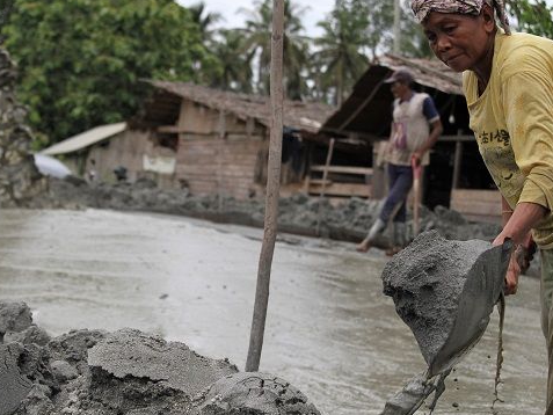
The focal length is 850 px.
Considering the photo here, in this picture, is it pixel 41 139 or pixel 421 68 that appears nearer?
pixel 421 68

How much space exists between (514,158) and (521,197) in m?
0.25

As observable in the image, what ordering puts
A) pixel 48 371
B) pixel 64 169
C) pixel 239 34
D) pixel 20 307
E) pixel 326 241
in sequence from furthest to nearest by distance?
pixel 239 34 → pixel 64 169 → pixel 326 241 → pixel 20 307 → pixel 48 371

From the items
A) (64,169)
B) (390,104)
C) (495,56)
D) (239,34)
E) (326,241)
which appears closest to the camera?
(495,56)

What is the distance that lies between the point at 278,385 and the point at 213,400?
0.67ft

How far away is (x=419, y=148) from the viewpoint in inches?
334

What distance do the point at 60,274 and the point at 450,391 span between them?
4.12 metres

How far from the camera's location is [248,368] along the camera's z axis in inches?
143

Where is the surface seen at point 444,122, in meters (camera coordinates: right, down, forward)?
(2.98, -1.51, 15.07)

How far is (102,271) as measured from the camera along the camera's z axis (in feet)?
24.5

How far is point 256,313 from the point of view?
3.73 metres

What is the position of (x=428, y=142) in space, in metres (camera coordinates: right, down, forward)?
(1.51, -0.65, 8.45)

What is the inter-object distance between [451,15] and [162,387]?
1.45 metres

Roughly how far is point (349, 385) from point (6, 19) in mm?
32894

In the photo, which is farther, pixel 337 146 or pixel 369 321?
pixel 337 146

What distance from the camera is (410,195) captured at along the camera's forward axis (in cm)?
1520

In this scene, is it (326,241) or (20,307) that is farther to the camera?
(326,241)

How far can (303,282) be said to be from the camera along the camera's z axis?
7515mm

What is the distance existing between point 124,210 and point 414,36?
21.3 metres

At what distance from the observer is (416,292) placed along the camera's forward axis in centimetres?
233

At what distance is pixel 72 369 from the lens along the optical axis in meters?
3.11

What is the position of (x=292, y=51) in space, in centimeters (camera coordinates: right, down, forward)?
(69, -666, 3622)

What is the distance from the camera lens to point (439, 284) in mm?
2274
